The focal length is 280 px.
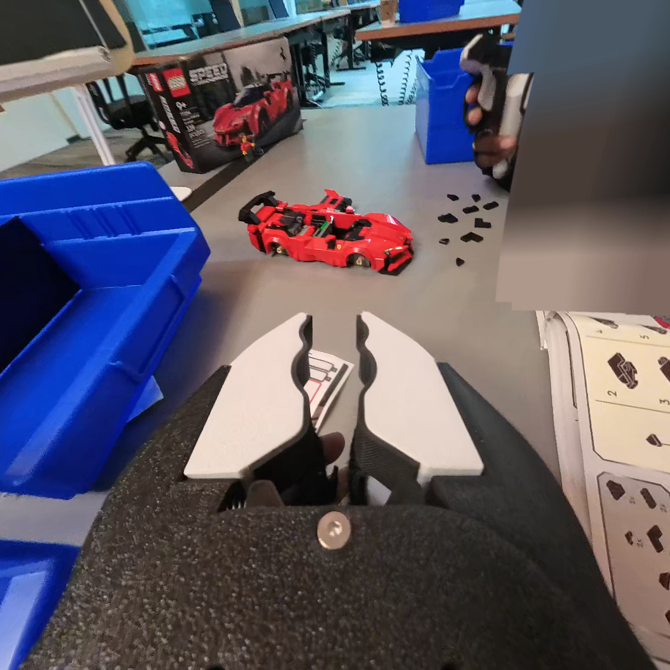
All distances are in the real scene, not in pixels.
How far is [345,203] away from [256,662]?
367mm

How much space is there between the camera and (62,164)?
306.0cm

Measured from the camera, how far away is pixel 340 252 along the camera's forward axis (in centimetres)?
26.7

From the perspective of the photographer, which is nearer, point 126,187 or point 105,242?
point 126,187

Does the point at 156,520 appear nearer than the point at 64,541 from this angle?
Yes

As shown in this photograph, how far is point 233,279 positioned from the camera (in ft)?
0.948

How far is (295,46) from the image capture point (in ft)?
10.633

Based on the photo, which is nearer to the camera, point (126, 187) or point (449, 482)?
point (449, 482)

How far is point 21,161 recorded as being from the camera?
3.216 meters

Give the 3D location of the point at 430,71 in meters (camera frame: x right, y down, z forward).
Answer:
(0.165, -0.459, 0.488)

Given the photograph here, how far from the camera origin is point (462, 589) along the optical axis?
4.3cm

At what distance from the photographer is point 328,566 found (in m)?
0.046

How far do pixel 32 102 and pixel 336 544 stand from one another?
538.4 cm

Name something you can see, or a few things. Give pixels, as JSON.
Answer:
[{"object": "red car", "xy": [326, 232]}]

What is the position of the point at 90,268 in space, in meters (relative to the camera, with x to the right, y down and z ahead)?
(-0.235, -0.064, 0.271)

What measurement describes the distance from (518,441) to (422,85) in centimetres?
53.7

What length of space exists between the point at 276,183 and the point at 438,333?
373 mm

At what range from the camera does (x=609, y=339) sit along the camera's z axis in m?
0.161
